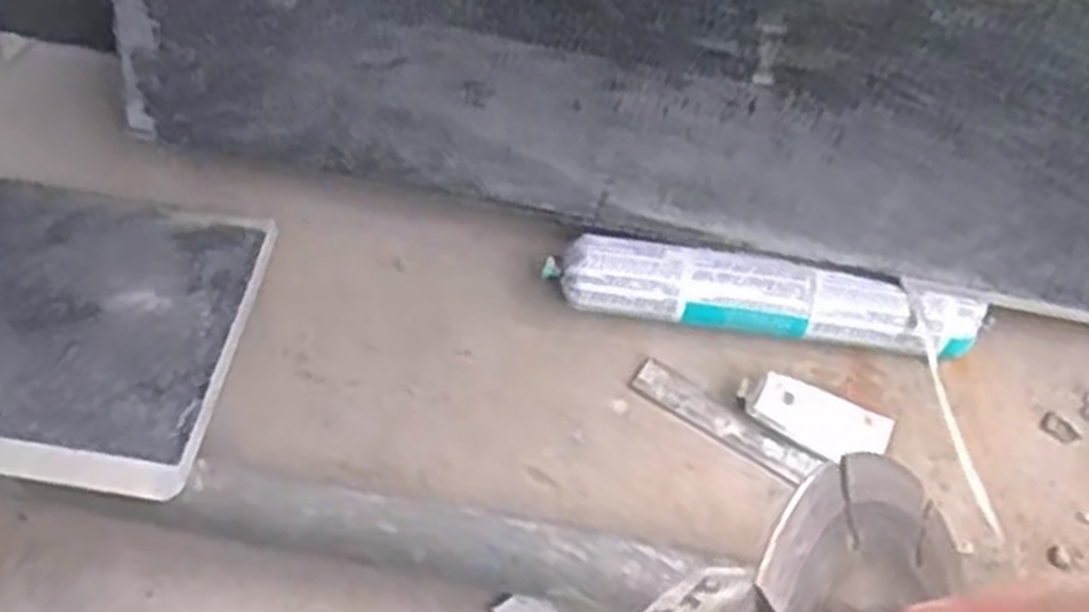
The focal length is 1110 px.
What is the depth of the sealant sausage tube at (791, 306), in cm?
72.5
